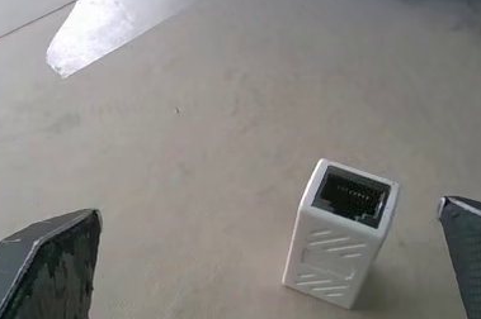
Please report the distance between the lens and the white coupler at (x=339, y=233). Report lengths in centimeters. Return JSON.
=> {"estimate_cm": 11.4}
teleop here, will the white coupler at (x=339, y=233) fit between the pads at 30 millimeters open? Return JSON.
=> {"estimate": true}
